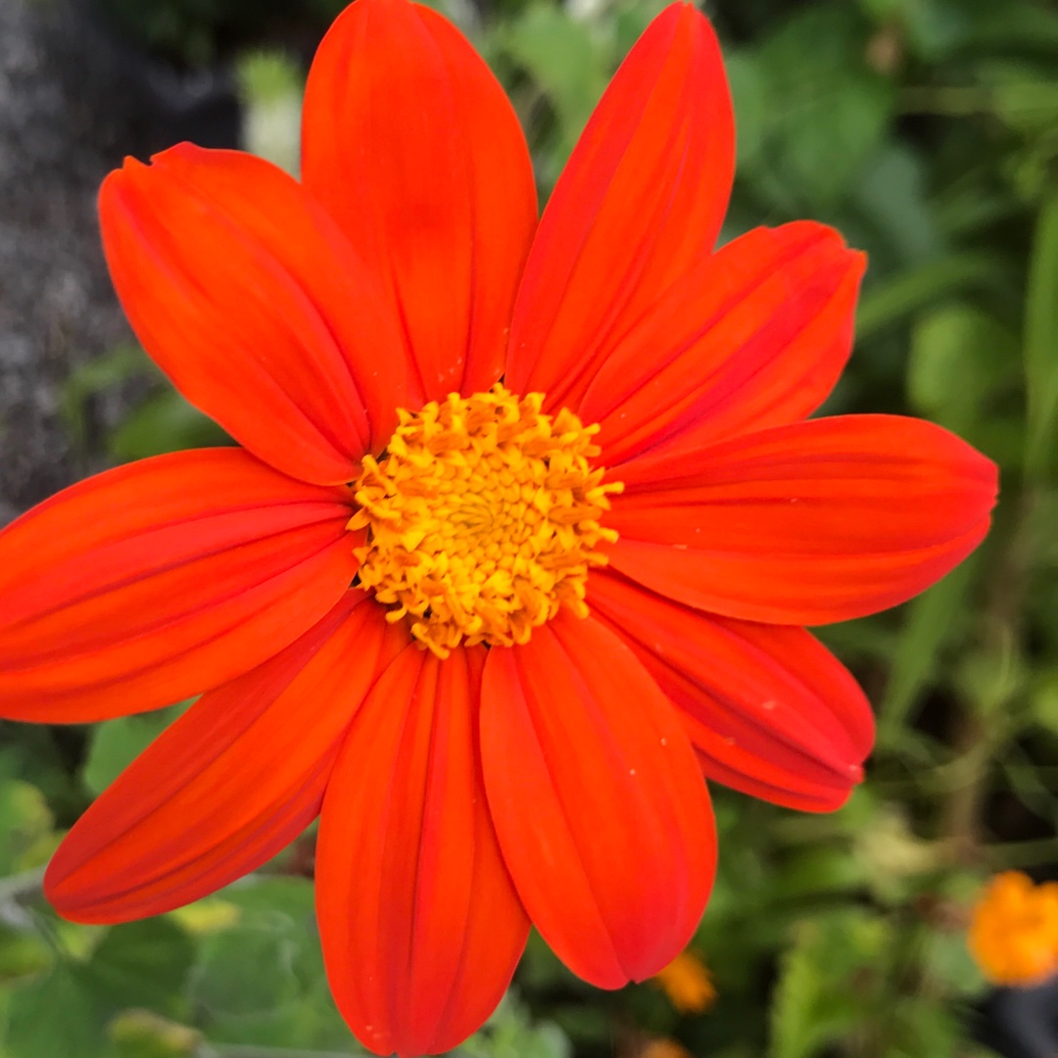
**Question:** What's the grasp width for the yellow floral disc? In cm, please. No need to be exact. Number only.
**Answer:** 2

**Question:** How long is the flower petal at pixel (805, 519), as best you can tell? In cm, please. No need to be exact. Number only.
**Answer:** 3

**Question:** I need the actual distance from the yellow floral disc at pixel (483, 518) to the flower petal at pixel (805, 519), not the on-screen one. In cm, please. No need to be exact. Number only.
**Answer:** 2

